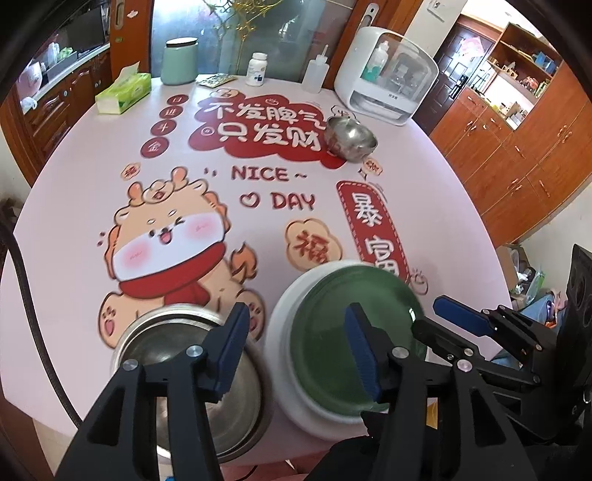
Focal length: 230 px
[INFO] depth of the white appliance at x=385, y=74: 474 mm
[INFO] Distance (the white plate at x=281, y=355, the green plate at x=326, y=326): 56 mm
[INFO] the steel bowl at x=154, y=340 depth estimate: 161 mm
[INFO] depth of the green plate at x=326, y=326: 228 mm
[INFO] estimated 3D distance, the white appliance at x=385, y=74 to the pink printed table at x=185, y=159: 593 mm
